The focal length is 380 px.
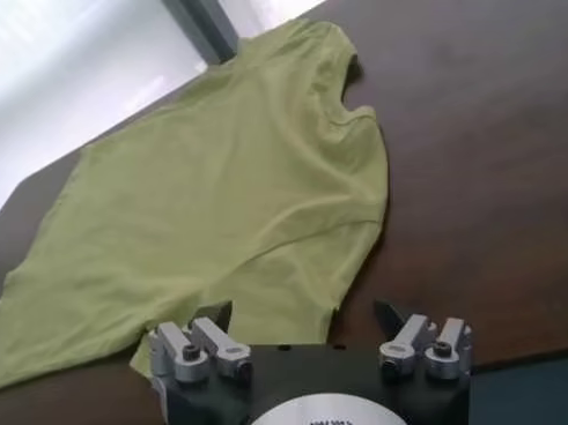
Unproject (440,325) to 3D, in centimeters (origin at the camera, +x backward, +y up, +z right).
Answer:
(-20.3, -6.1, 8.4)

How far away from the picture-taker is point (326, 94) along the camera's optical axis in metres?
0.399

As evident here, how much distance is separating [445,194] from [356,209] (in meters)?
0.062

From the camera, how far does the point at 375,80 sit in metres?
0.377

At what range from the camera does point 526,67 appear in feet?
0.942

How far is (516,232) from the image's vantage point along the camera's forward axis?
214 mm

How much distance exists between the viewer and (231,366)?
145 millimetres

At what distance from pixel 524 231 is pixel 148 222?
0.357m

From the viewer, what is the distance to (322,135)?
0.355 m

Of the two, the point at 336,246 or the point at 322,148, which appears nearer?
the point at 336,246

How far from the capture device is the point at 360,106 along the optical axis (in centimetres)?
35.7

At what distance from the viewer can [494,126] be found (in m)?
0.268

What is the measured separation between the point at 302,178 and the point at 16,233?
0.556 metres

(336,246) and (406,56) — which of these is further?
(406,56)

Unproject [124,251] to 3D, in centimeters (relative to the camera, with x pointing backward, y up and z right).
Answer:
(-41.6, -4.2, -17.5)

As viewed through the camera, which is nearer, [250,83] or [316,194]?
[316,194]

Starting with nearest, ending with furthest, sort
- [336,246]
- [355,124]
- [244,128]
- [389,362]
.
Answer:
[389,362] → [336,246] → [355,124] → [244,128]

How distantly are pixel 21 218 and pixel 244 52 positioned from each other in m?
0.492

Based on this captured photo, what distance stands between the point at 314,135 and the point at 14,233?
570 millimetres

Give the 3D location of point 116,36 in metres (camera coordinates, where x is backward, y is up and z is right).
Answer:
(-0.829, 0.382, -0.364)

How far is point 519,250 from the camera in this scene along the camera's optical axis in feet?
0.679

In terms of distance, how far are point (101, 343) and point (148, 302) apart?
2.12 inches

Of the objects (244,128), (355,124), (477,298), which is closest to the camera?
(477,298)
